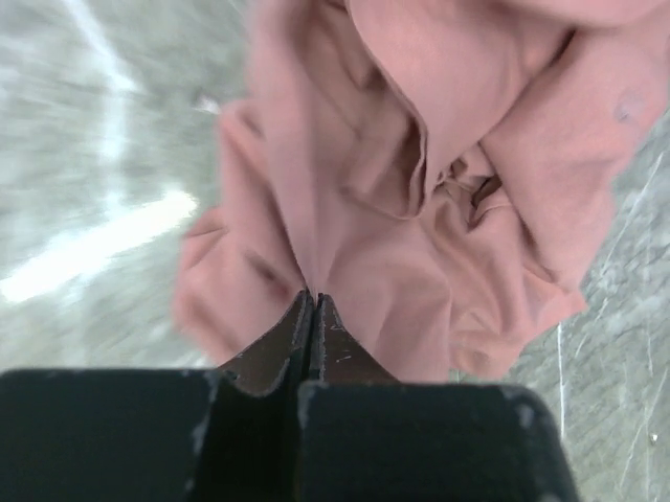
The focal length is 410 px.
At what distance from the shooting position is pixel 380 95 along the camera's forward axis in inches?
8.11

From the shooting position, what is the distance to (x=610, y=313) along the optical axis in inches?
11.05

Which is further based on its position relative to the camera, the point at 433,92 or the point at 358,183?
the point at 358,183

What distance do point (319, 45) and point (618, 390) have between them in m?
0.30

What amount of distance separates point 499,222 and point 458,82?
0.07 meters

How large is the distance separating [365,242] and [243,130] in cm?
7.7

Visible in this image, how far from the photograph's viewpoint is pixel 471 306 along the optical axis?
0.683 feet

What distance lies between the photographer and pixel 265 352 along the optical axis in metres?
0.09

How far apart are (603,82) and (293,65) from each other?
140mm

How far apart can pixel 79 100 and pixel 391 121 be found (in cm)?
15.1

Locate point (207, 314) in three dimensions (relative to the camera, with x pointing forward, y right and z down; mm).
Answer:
(188, -58, 28)

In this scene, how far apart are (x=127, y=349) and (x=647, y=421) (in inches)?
14.08

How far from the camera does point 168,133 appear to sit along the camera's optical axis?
0.675 feet

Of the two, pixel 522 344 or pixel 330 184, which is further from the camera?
pixel 522 344

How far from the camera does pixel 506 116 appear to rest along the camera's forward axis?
7.86 inches

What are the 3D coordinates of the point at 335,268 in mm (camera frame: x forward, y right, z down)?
(189, 1, 7)

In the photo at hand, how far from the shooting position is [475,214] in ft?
0.70

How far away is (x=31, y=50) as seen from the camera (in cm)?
18.9

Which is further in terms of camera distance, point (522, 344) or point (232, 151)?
point (522, 344)

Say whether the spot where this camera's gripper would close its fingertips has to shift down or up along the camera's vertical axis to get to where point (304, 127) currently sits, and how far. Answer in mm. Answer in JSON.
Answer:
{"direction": "up", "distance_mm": 76}

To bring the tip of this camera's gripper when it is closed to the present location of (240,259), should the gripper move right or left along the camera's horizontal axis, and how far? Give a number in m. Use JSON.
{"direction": "left", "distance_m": 0.037}

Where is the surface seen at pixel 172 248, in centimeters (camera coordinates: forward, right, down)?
(21.2, -8.4, -0.3)

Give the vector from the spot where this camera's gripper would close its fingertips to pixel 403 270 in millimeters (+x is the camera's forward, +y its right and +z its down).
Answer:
(43, 39, -10)

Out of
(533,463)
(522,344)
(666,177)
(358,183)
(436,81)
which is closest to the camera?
(533,463)

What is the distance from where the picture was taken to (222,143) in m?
0.19

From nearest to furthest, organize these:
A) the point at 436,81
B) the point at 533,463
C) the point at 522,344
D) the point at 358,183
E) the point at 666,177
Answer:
the point at 533,463
the point at 436,81
the point at 358,183
the point at 522,344
the point at 666,177

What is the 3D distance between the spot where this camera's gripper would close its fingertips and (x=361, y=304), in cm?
4.1
